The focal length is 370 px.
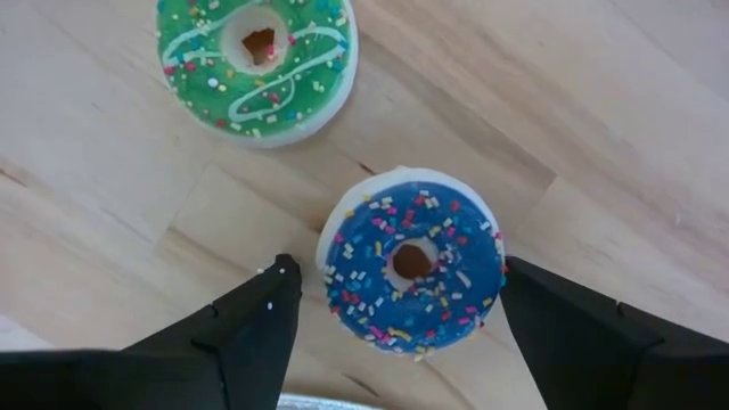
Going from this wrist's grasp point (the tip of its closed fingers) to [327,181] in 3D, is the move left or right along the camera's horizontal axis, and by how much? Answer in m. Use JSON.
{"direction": "left", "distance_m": 0.021}

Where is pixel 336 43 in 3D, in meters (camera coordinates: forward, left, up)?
(0.086, 0.007, 0.038)

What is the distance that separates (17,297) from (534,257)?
0.515ft

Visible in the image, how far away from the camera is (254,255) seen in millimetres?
110

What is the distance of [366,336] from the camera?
3.65 inches

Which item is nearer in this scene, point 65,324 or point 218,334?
point 218,334

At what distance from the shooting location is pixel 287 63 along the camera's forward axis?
8.7 centimetres

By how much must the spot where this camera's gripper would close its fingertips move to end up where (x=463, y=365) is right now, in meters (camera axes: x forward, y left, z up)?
(0.004, -0.020, -0.030)

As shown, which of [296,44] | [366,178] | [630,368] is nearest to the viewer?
[630,368]

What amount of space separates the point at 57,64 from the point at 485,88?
12.1 centimetres

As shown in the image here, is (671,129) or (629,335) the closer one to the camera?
(629,335)

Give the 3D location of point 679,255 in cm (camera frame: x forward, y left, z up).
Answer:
(10.8, -9.3, -1.4)

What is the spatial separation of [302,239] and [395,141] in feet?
0.13

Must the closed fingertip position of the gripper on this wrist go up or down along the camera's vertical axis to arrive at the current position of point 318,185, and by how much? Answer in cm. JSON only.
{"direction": "up", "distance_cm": 2.5}

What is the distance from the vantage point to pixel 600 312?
7.0 cm

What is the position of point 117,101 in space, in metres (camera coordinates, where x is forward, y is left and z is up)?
(0.104, 0.070, 0.030)

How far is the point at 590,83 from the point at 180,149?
0.385ft

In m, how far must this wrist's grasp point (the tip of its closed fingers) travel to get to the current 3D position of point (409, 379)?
0.04

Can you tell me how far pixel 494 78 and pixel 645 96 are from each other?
0.04m

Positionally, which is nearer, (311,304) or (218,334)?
(218,334)

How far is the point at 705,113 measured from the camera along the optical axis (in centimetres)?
10.3

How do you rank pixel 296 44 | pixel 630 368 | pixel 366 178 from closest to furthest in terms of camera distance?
pixel 630 368 → pixel 296 44 → pixel 366 178

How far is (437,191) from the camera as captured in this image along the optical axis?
0.293 ft

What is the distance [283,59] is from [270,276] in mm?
52

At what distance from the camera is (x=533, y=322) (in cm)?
8.8

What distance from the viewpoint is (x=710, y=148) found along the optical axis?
0.10 metres

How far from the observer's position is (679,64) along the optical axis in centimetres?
10.1
